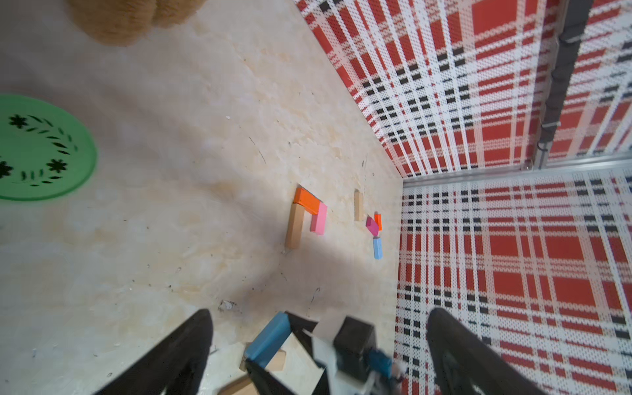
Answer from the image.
Measured from the camera, the closer of the orange block at (306, 199) and the blue block at (266, 344) is the blue block.
The width across the blue block at (266, 344) works out to 2.8 centimeters.
